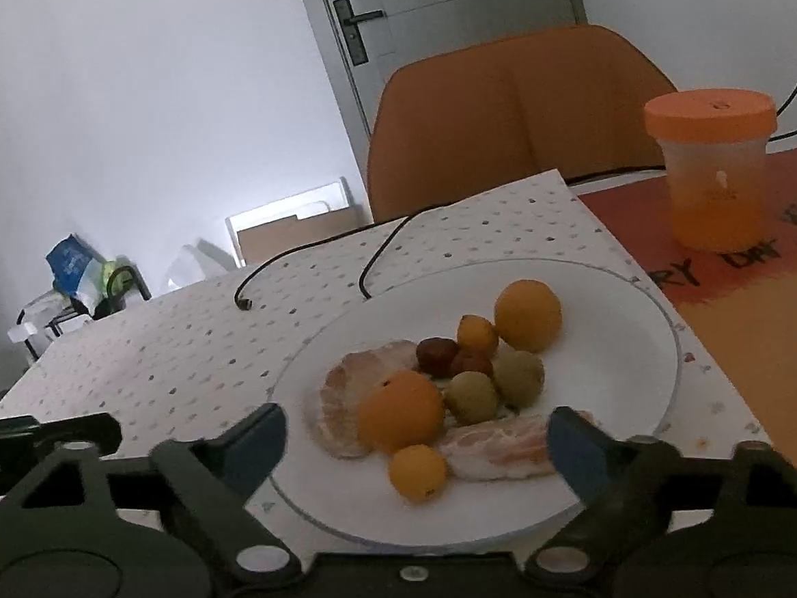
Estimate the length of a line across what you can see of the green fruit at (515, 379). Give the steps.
Real size ≈ 2.5 cm
Endpoints: (494, 379), (544, 379)
Apparent size = 544 - 494 = 50 px
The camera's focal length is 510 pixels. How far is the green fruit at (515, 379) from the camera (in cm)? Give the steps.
Distance = focal length · real size / apparent size = 510 · 2.5 / 50 = 25.5 cm
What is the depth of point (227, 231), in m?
1.787
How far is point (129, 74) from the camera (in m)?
1.507
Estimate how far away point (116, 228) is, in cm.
176.2
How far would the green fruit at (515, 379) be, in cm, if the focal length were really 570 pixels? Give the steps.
Distance = focal length · real size / apparent size = 570 · 2.5 / 50 = 28.5 cm
